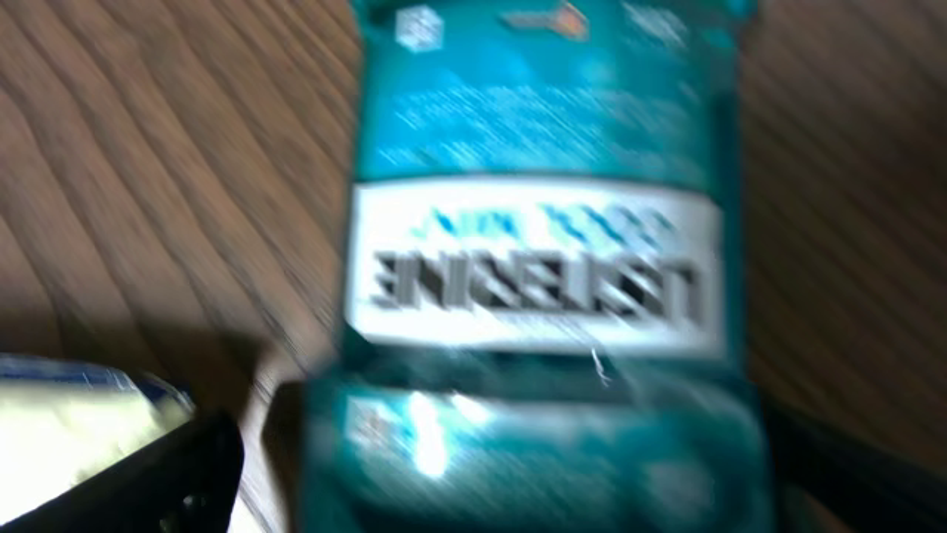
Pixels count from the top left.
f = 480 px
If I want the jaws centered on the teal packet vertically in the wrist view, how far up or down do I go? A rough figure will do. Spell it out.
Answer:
up by one inch
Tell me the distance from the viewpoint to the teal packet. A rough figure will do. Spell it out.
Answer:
three inches
